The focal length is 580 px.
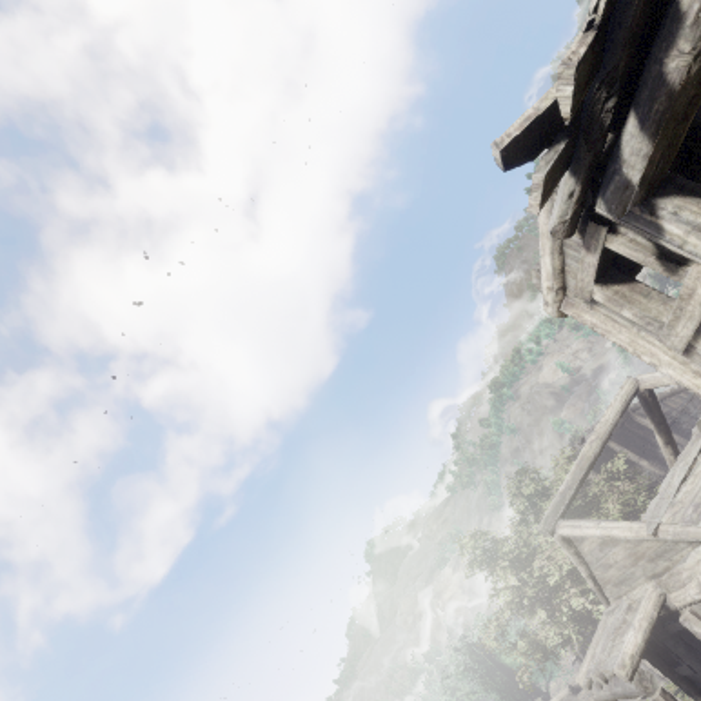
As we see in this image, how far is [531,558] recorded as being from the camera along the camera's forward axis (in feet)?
82.3

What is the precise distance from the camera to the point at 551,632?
84.6 feet

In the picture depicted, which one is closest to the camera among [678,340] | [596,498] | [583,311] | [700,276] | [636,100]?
[636,100]

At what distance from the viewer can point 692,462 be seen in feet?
42.0

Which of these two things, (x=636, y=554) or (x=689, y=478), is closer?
(x=689, y=478)

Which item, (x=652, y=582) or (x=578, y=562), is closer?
(x=652, y=582)

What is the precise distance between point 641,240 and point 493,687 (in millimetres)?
42657

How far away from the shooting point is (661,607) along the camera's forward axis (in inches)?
545

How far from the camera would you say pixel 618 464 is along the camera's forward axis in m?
28.1

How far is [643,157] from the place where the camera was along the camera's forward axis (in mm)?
6114

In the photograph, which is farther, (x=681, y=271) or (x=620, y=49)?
(x=681, y=271)

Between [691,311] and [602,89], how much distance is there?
9.47ft

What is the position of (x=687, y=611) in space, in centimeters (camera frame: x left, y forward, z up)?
(-794, 1361, -628)

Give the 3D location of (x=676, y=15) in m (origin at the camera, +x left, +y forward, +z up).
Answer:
(-2.54, 5.17, 2.56)

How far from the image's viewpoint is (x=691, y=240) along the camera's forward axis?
6373 mm

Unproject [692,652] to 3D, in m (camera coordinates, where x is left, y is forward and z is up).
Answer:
(-8.82, 14.72, -7.93)

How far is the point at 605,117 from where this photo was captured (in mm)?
6068

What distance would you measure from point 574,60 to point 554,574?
904 inches

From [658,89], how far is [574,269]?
285cm

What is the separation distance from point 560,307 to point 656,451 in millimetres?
31902

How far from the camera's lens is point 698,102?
5719 millimetres

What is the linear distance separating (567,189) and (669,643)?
1394cm

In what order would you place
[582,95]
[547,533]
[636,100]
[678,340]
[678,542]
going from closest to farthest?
[582,95], [636,100], [678,340], [678,542], [547,533]
